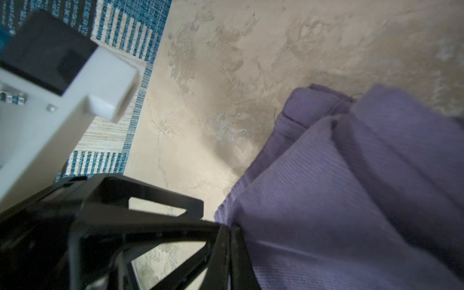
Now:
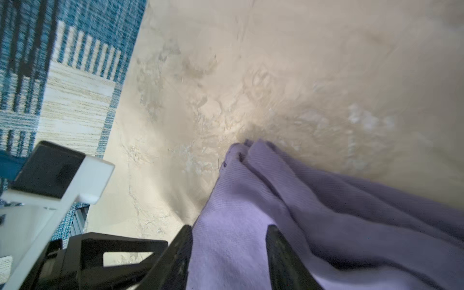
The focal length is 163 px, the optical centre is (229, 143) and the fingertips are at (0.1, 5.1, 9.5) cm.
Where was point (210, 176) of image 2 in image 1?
[245, 143]
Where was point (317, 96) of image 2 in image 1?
[388, 35]
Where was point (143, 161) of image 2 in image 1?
[173, 134]
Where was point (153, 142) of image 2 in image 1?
[184, 114]
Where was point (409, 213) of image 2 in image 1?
out of view
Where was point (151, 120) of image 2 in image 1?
[182, 92]
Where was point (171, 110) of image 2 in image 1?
[203, 79]
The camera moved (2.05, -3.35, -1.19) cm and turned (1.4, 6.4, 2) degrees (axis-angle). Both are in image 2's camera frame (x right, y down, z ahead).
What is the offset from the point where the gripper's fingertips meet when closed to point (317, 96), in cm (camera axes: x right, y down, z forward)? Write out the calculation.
In image 1: (388, 35)
Lens distortion: small
Corrected for the turn = (388, 35) rotated by (-1.4, -6.4, -2) degrees = (351, 46)
Parallax in y = 46 - 96 = -50 px
Pixels from centre = 46 - 143 = -97 px
Depth = (focal length · move down - pixels from centre · move ahead) / parallax = (163 · (-3.35) - (-97) · (-1.19)) / (-50) = (-546.05 - 115.43) / (-50) = -661.48 / (-50) = 13.2 cm
Right of the camera ≈ 7.1 cm
Down from the camera ≈ -3.6 cm
Offset = (right, down, depth) - fingertips = (7.1, -3.6, 13.2) - (0.1, 5.1, 9.5) = (7.0, -8.7, 3.7) cm
Between the fingers? no
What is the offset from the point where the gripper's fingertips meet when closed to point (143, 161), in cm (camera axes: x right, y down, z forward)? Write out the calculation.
In image 1: (173, 134)
Lens distortion: small, but non-square pixels can throw off triangulation
Estimated depth ≈ 28.9 cm
Right of the camera ≈ -15.2 cm
Down from the camera ≈ 2.9 cm
Offset = (right, down, depth) - fingertips = (-15.2, 2.9, 28.9) - (0.1, 5.1, 9.5) = (-15.3, -2.2, 19.4) cm
Between the fingers? no
